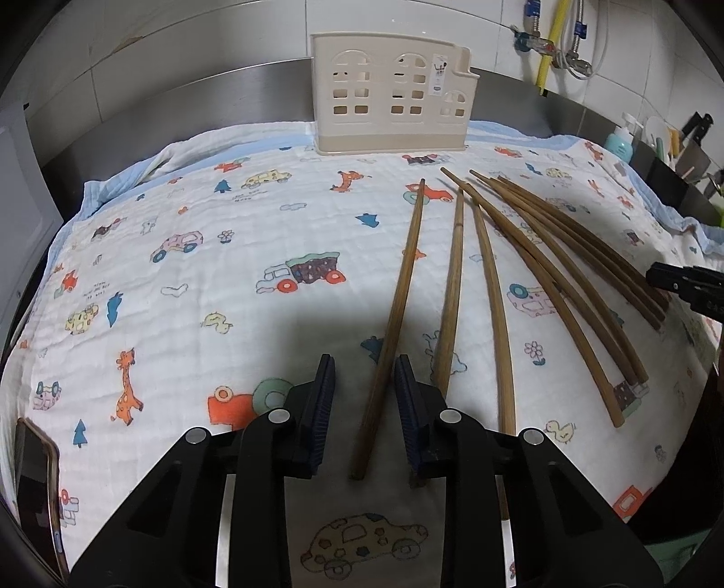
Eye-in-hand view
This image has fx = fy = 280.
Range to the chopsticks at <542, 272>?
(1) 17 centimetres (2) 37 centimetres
(1) 17 centimetres
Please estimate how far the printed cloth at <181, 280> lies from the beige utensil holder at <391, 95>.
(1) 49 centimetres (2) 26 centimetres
(2) 26 centimetres
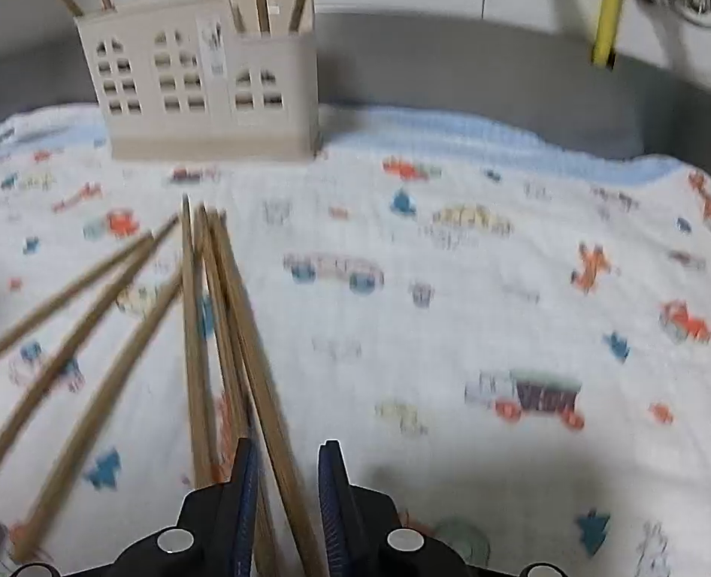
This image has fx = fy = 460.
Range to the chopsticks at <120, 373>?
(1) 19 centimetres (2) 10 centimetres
(1) 19 centimetres
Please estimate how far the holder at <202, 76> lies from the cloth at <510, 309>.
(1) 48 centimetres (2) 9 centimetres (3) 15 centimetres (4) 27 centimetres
(4) 27 centimetres
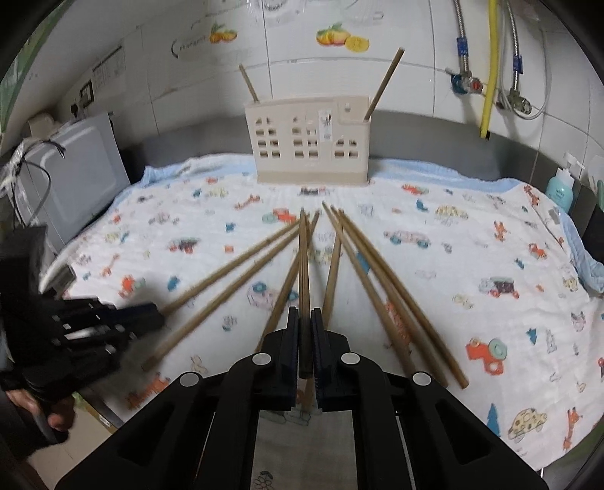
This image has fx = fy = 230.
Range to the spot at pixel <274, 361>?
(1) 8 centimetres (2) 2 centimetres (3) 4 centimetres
(1) 8 centimetres
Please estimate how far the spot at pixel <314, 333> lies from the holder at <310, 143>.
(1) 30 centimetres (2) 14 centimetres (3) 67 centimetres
(1) 30 centimetres
